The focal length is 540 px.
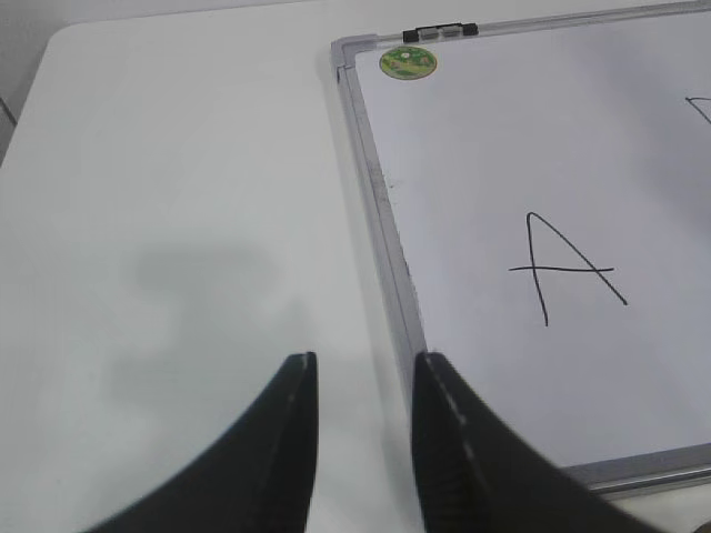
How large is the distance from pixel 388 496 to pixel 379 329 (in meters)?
0.098

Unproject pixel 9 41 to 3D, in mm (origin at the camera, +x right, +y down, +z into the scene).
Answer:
(-357, -213, 567)

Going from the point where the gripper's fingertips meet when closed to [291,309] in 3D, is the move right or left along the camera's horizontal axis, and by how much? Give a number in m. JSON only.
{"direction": "left", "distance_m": 0.044}

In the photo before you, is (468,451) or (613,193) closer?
(468,451)

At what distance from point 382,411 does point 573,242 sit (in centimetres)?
17.8

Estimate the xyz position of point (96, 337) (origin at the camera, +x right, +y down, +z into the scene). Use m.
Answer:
(-0.163, 0.056, 0.345)

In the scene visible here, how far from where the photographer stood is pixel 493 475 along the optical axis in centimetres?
7.3

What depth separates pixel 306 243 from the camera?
0.387m

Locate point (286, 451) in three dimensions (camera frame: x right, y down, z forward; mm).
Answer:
(-10, 29, 80)

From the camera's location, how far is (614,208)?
39.5 centimetres

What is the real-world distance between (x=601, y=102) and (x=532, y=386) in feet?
0.909

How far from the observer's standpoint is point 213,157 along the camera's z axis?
0.444 metres

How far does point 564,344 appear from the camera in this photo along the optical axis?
1.082ft

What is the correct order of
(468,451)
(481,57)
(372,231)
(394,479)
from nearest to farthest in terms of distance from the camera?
(468,451) → (394,479) → (372,231) → (481,57)

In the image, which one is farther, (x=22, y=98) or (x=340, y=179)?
(x=22, y=98)

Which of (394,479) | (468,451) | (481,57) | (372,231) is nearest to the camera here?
(468,451)

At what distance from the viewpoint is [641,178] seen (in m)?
0.412

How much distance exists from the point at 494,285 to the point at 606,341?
72 mm

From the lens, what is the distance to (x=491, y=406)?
30.8 cm

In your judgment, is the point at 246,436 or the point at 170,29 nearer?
the point at 246,436

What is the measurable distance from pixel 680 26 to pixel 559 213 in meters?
0.294

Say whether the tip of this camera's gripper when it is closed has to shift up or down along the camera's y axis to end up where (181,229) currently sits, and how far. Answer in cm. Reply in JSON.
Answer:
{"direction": "up", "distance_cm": 4.9}

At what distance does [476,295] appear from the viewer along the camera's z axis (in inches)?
13.90

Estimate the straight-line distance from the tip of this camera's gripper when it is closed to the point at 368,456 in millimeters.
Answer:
191

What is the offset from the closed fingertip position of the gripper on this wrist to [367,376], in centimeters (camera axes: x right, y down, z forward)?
(0.4, 4.1, 20.3)

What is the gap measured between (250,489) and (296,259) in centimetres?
31.2

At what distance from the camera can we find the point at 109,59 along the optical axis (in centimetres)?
53.4
